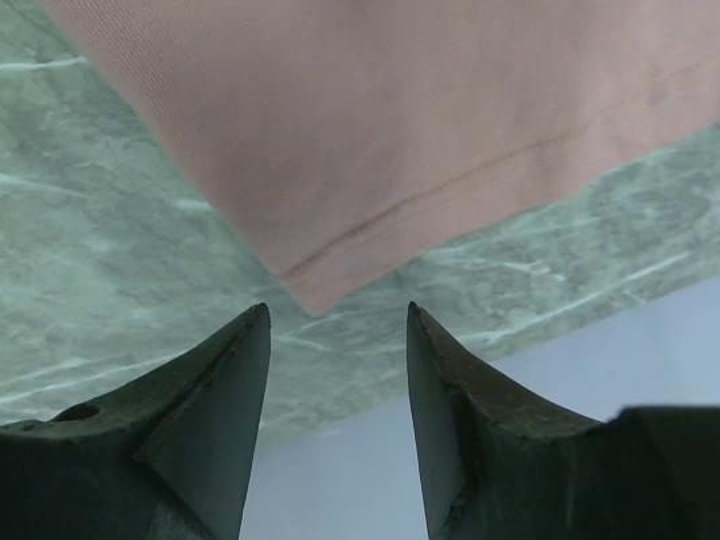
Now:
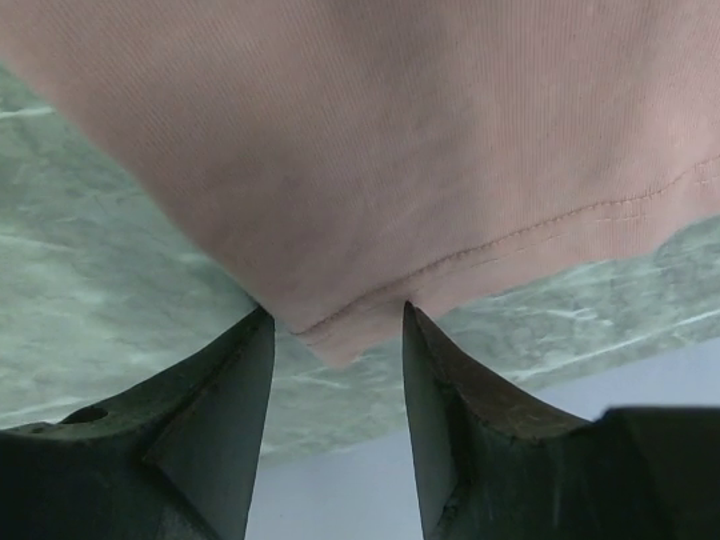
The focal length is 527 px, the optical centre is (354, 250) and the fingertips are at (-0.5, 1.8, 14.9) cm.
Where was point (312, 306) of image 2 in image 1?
[291, 247]
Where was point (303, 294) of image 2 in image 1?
[283, 234]
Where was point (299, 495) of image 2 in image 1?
[290, 475]
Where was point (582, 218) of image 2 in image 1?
[515, 161]
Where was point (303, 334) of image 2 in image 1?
[284, 275]
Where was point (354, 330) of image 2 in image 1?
[329, 274]
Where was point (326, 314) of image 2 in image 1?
[304, 256]
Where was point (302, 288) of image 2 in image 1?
[281, 228]
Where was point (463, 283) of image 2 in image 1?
[421, 228]
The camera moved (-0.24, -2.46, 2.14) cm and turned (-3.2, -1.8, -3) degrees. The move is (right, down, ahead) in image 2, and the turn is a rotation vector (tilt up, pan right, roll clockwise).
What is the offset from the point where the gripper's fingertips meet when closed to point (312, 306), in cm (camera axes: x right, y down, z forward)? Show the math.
Same point in image 1: (291, 247)
Lens distortion: small
With the camera's turn undone = (291, 247) rotated by (3.2, 1.8, 3) degrees = (309, 215)
Disparity in y = 215 - 306 = -91 px
Pixels from centre = 215 - 250 = -35 px
Depth = (focal length * move down - pixels from centre * move ahead) / disparity = (527 * (-2.46) - (-35) * 2.14) / (-91) = (-1296.42 - (-74.9)) / (-91) = -1221.52 / (-91) = 13.4 cm
Right of the camera = (x - centre x) * depth / focal length = (312 - 354) * 13.4 / 527 = -1.1 cm
Down from the camera = (y - centre y) * depth / focal length = (306 - 250) * 13.4 / 527 = 1.4 cm
From the fingertips = (right, down, depth) - fingertips = (-1.1, 1.4, 13.4) - (-0.5, 1.8, 14.9) = (-0.6, -0.4, -1.5) cm
Between the fingers? maybe
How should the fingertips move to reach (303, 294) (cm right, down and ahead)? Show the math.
Same point in image 1: (283, 234)
Lens distortion: small
With the camera's turn undone = (283, 234) rotated by (3.2, 1.8, 3) degrees = (301, 201)
Disparity in y = 201 - 294 = -93 px
Pixels from centre = 201 - 250 = -49 px
Depth = (focal length * move down - pixels from centre * move ahead) / disparity = (527 * (-2.46) - (-49) * 2.14) / (-93) = (-1296.42 - (-104.86)) / (-93) = -1191.56 / (-93) = 12.8 cm
Right of the camera = (x - centre x) * depth / focal length = (303 - 354) * 12.8 / 527 = -1.2 cm
Down from the camera = (y - centre y) * depth / focal length = (294 - 250) * 12.8 / 527 = 1.1 cm
From the fingertips = (right, down, depth) - fingertips = (-1.2, 1.1, 12.8) - (-0.5, 1.8, 14.9) = (-0.7, -0.7, -2.1) cm
Between the fingers? no
